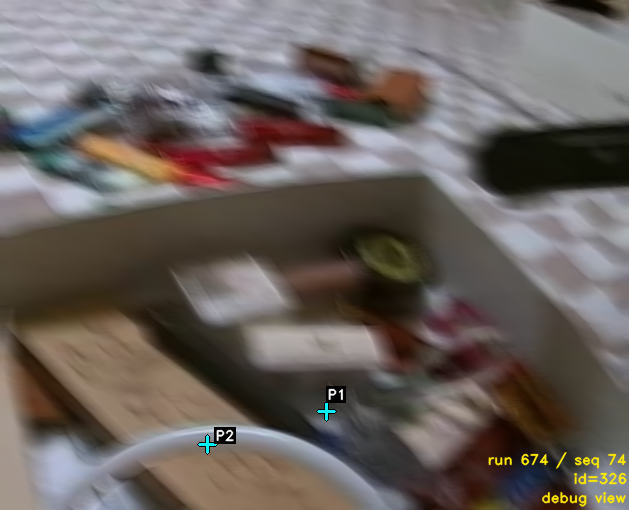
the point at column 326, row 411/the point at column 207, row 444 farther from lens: The point at column 326, row 411
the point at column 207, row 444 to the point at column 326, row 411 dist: 4.5 in
